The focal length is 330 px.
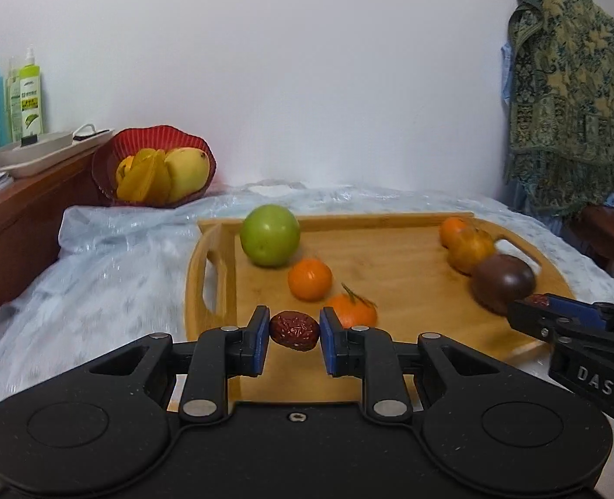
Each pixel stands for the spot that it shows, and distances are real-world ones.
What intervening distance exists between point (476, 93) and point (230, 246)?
68.3 cm

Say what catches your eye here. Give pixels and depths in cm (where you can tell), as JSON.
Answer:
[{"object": "patterned cloth", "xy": [568, 92]}, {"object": "dark purple fruit", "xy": [503, 283], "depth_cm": 24.8}, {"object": "persimmon-like fruit", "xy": [471, 248], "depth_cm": 30.4}, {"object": "plastic-covered table", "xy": [103, 266], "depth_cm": 31.7}, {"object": "date", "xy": [294, 331], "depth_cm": 13.9}]

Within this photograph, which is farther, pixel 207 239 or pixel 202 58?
pixel 202 58

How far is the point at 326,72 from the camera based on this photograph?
0.594 meters

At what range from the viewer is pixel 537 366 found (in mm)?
214

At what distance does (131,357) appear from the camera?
3.30 inches

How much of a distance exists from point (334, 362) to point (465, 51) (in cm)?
78.1

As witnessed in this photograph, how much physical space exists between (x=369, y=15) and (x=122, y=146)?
56.2 centimetres

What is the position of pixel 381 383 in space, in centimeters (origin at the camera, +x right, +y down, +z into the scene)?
(1.8, 3.2, 7.2)

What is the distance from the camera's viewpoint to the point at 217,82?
0.576 meters

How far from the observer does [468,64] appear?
60.4 cm

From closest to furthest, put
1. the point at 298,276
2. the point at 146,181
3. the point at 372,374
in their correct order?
the point at 372,374
the point at 298,276
the point at 146,181

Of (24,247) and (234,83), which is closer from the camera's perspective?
(24,247)

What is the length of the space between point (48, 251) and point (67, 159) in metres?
0.163

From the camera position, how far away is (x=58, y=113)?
534 mm

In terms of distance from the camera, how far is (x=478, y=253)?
299 millimetres

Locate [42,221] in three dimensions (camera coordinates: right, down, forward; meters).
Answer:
(-0.358, -0.034, 0.333)

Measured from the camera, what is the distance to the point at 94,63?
50.3cm
